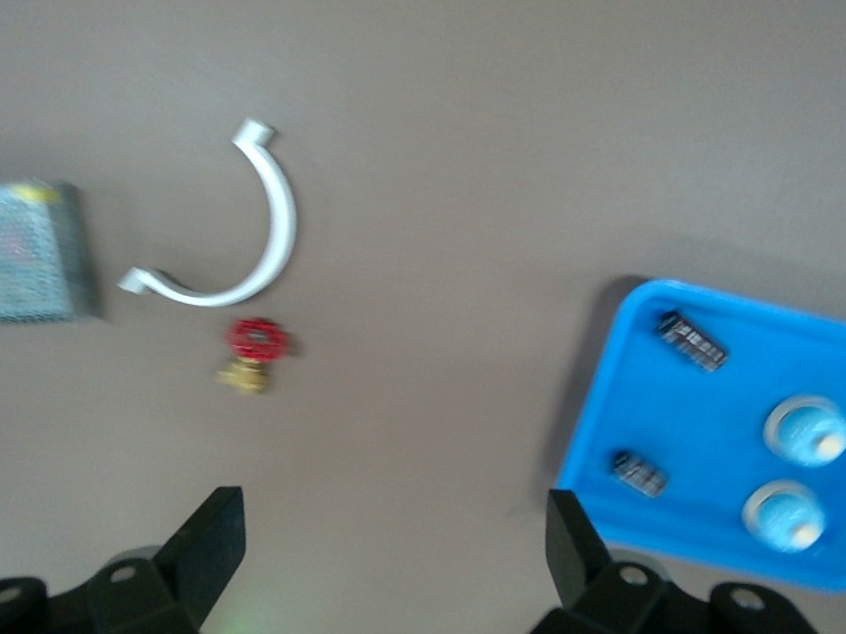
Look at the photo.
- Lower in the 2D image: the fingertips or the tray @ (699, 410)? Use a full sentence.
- In the 2D image, the fingertips appear lower than the tray @ (699, 410).
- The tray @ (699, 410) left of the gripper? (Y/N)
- N
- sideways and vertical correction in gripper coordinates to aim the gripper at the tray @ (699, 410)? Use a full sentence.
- The in-plane displacement from the gripper axis to the tray @ (699, 410) amounts to 0.280 meters right and 0.054 meters down.
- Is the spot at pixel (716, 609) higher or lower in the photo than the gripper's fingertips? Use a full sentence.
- The spot at pixel (716, 609) is lower in the photo.
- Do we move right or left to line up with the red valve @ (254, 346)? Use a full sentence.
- Horizontally, the red valve @ (254, 346) is offset from the gripper to the left.
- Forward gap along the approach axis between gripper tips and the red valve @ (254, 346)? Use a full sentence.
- The axial distance from the jaws to the red valve @ (254, 346) is 0.307 meters.
